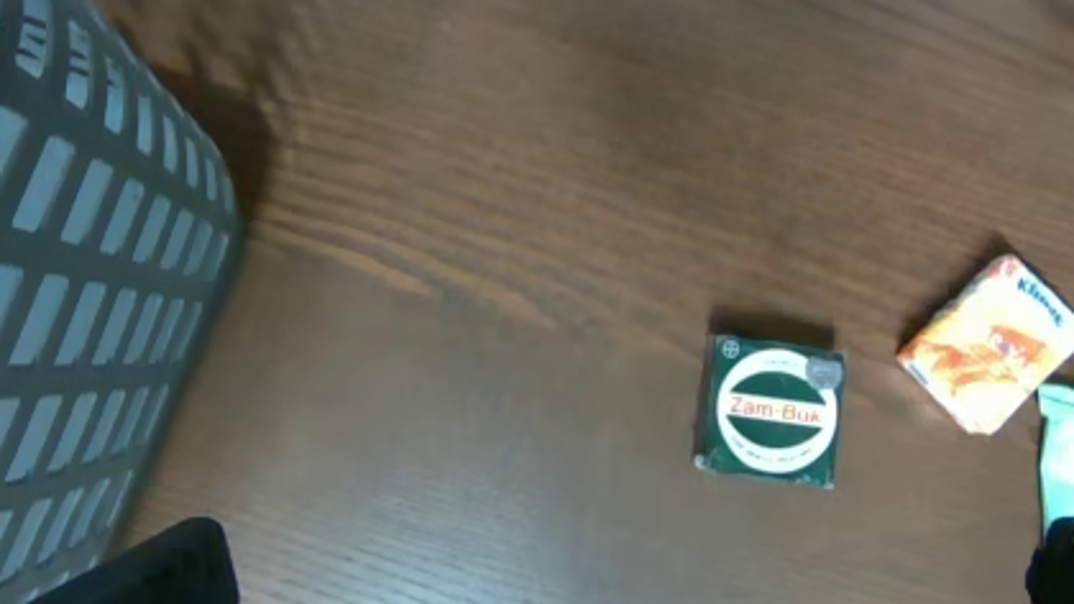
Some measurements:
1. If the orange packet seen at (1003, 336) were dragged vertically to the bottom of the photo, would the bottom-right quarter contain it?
Yes
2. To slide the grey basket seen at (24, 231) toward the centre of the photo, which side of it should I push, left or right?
Left
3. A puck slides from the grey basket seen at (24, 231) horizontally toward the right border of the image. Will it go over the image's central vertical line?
Yes
